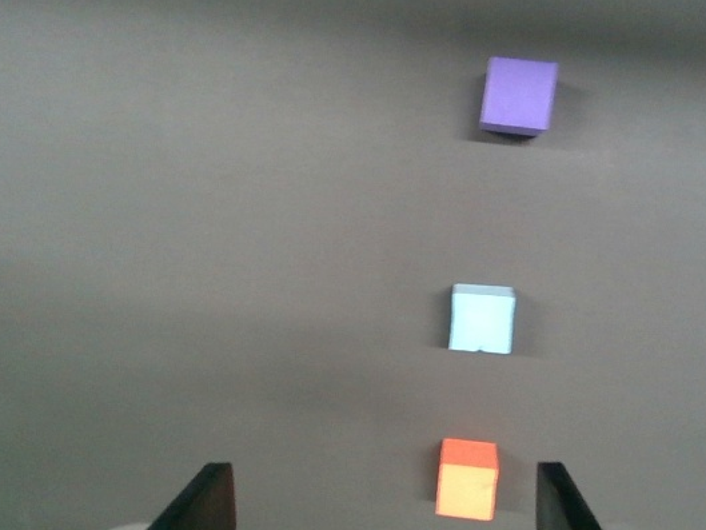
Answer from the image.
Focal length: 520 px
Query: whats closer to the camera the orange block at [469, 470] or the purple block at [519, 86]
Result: The purple block, I think.
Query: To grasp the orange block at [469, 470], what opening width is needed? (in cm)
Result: I'd say 6.1 cm.
